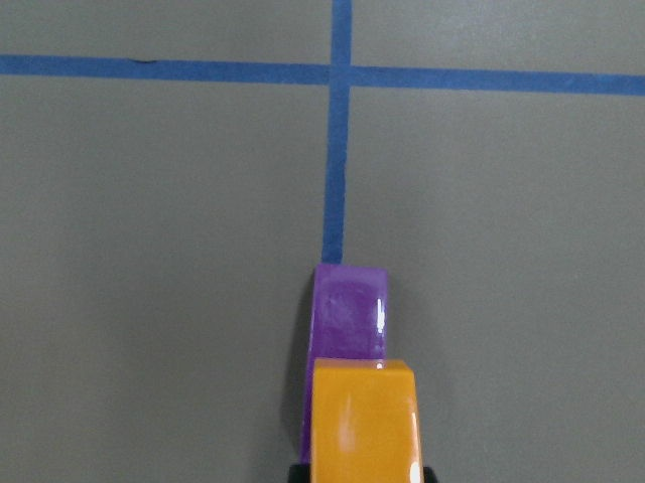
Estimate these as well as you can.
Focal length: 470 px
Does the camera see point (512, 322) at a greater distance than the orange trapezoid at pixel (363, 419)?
Yes
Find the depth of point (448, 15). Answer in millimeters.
Close to 226 mm.
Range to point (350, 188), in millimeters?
Maybe 223 mm.
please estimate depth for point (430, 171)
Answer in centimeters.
22 cm.
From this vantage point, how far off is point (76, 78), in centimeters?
Point (76, 78) sits about 23 cm away.
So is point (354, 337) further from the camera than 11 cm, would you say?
Yes
